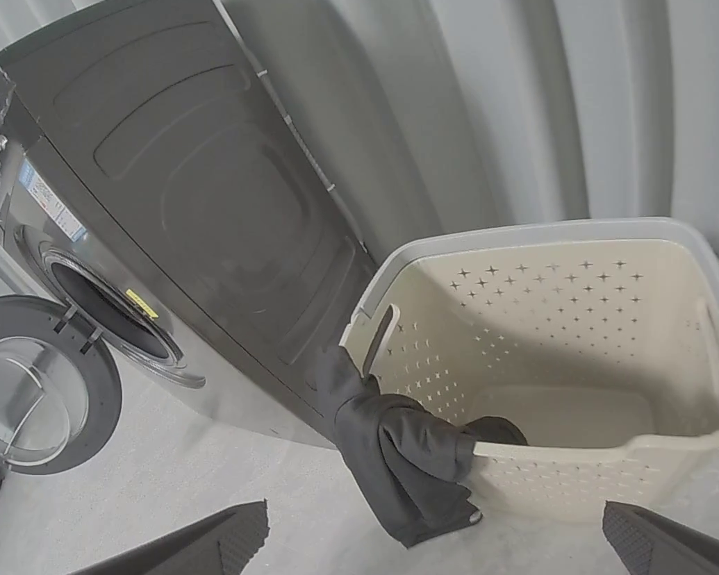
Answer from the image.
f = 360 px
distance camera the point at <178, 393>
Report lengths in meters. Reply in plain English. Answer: The point at <178, 393> sits 0.908 meters from the camera.
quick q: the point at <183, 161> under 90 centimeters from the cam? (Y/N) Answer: Y.
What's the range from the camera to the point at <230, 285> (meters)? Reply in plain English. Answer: Seen from the camera, the point at <230, 285> lies at a depth of 0.524 meters.
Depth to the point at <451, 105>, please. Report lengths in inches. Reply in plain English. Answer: The distance between the lens and the point at <451, 105> is 25.9 inches.
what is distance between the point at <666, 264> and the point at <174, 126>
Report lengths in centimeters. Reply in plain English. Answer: distance from the point at <666, 264> to the point at <174, 126> is roughly 63.9 centimeters
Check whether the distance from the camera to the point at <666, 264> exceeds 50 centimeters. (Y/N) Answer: N.
